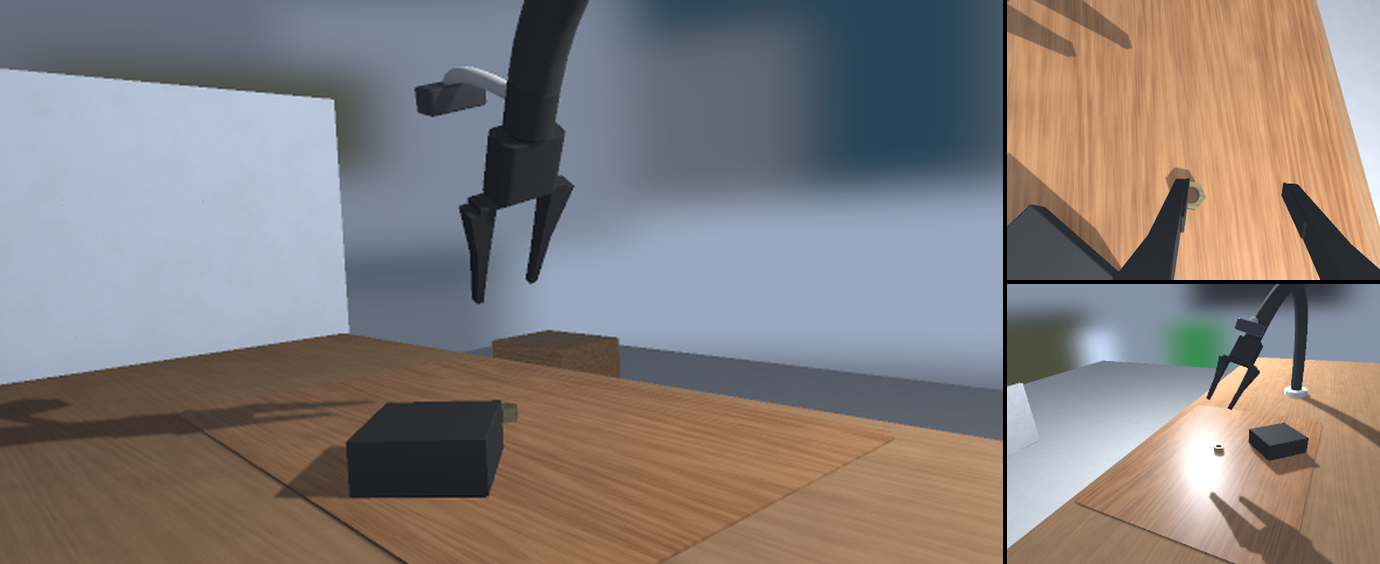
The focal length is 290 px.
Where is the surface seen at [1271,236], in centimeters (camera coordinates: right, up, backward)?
(8.2, -10.1, -30.4)

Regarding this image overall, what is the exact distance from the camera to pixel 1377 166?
1.454 metres

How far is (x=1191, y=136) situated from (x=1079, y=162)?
11.5 centimetres

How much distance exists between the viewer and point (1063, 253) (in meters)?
0.224

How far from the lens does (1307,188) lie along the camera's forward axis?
0.328 metres

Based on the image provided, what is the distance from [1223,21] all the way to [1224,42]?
3.0cm

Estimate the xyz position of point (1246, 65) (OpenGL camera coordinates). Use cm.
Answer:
(6.5, 9.2, -35.5)

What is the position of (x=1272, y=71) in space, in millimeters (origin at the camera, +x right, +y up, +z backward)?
(100, 87, -361)

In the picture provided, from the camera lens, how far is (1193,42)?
34.8 cm

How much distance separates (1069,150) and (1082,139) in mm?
16

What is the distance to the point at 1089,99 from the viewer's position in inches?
11.97

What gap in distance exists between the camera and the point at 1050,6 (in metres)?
0.323

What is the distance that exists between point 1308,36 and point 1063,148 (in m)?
0.336

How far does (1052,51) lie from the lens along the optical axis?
0.310 meters

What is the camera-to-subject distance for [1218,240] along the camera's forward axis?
292mm

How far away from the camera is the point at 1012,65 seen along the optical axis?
11.70 inches
